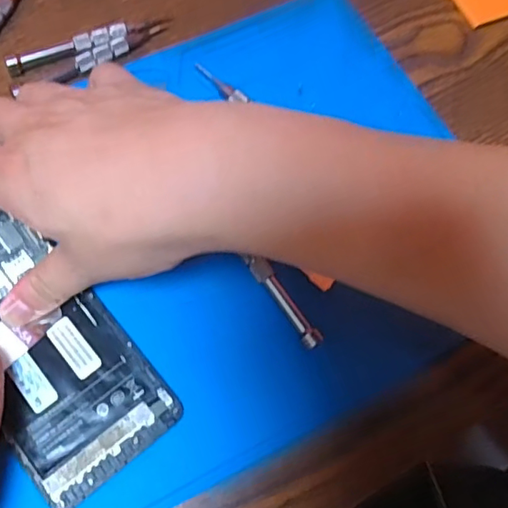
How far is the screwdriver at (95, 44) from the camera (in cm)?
32.9
